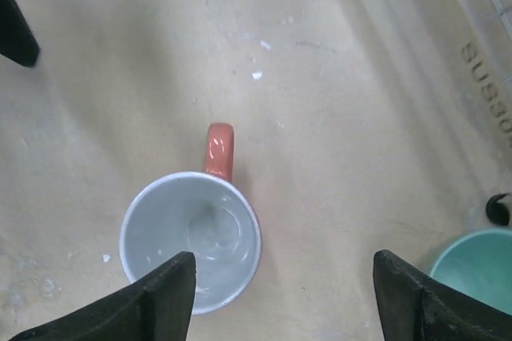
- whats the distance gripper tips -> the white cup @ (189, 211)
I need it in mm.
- About 144 mm
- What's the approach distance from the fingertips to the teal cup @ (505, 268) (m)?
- About 0.054 m
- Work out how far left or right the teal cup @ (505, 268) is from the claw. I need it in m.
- 0.146 m right
